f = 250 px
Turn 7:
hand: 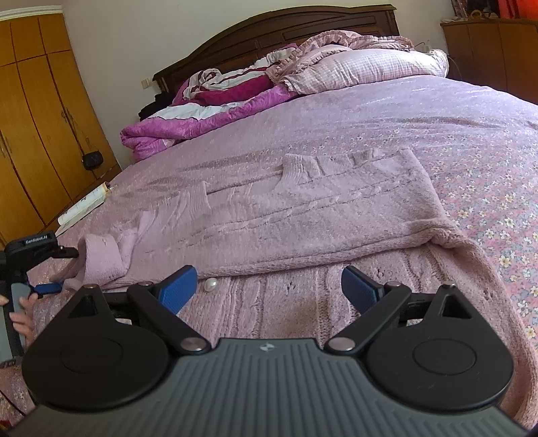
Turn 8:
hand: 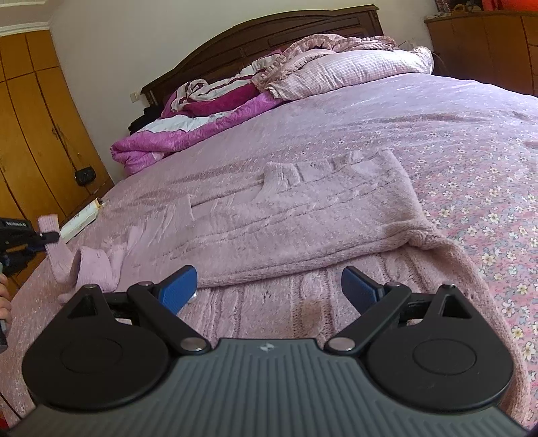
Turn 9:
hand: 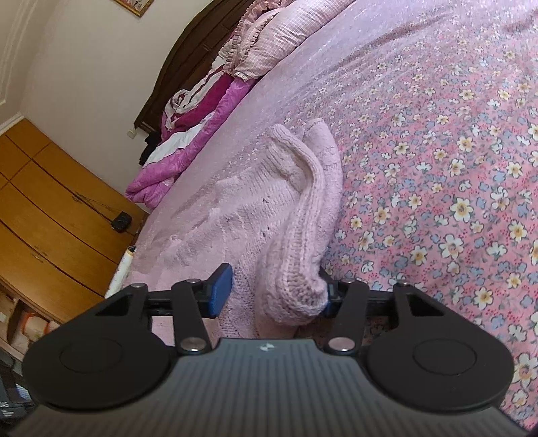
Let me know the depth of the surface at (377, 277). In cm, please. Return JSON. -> {"estimate_cm": 11.7}
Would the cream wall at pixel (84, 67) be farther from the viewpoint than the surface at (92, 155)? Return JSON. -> {"estimate": false}
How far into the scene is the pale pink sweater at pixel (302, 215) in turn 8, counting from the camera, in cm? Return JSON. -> {"estimate_cm": 24.8}
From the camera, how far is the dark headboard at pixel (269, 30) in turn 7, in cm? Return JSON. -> {"estimate_cm": 163.1}
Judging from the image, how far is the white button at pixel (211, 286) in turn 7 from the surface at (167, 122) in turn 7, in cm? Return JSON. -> {"estimate_cm": 123.8}
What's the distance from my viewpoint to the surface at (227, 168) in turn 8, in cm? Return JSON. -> {"estimate_cm": 50.4}
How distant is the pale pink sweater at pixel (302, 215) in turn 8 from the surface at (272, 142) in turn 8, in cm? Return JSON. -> {"estimate_cm": 39.3}
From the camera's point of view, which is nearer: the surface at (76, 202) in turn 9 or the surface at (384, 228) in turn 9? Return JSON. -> {"estimate": "surface at (384, 228) in turn 9"}
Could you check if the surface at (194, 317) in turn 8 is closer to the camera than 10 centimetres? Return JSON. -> {"estimate": false}
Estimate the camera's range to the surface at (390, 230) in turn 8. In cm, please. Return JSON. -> {"estimate_cm": 18.2}
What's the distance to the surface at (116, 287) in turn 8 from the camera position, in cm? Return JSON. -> {"estimate_cm": 27.0}
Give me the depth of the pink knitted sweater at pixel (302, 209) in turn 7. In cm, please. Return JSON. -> {"estimate_cm": 25.7}
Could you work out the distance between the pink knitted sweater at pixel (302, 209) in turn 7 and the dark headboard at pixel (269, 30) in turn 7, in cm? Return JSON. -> {"estimate_cm": 198.5}
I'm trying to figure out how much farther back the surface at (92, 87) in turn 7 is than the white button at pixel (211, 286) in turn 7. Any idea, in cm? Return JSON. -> {"estimate_cm": 177.3}
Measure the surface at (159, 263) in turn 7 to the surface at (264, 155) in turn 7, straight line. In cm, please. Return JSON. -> {"estimate_cm": 28.6}
